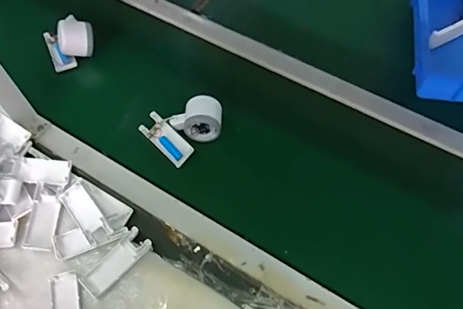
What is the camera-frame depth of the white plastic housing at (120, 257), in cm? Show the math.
Edge pixels: (90, 293), (148, 239)
True span across the line of sight ≈ 11.2 cm
Span in pixels = √((148 - 90)² + (293 - 239)²) = 79 px
Focal length ≈ 400 px
Distance from the camera = focal length × true span / span in pixels = 400 × 11.2 / 79 = 56.7 cm
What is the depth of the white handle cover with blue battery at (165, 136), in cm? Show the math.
Edge pixels: (149, 115), (190, 155)
True span across the line of sight ≈ 9.4 cm
Span in pixels = √((190 - 149)² + (155 - 115)²) = 57 px
Distance from the camera = focal length × true span / span in pixels = 400 × 9.4 / 57 = 66.0 cm
